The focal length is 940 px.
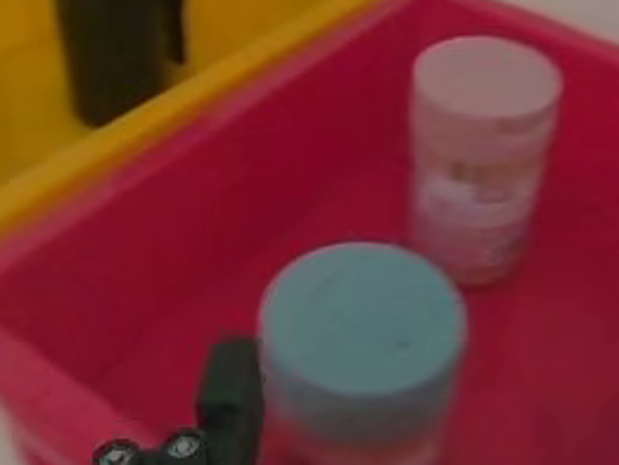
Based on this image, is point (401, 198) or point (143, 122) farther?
point (401, 198)

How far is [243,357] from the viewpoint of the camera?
171 mm

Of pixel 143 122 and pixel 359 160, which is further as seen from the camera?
pixel 359 160

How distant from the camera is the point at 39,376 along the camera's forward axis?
23.6 centimetres

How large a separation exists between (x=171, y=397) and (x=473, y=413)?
98 mm

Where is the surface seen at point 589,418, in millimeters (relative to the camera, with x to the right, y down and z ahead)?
(93, 62, 306)

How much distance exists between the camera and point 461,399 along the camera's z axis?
1.028 ft

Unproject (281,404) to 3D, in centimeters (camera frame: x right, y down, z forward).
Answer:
(-0.6, 4.1, 22.8)

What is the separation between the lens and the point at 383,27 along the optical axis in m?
0.361

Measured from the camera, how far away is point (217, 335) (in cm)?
33.2

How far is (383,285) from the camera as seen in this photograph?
0.769 feet

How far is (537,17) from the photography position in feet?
1.191

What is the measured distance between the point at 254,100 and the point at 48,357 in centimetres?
10.4

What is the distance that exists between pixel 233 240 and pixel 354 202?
61mm

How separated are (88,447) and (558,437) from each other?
15.3 cm

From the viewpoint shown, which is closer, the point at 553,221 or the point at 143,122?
the point at 143,122

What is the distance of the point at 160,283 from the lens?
32.0 centimetres

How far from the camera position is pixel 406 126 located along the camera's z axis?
0.410 m

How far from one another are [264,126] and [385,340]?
127 mm

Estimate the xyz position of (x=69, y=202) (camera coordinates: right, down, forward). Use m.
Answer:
(-0.069, -0.009, 0.281)

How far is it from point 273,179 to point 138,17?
9.7cm
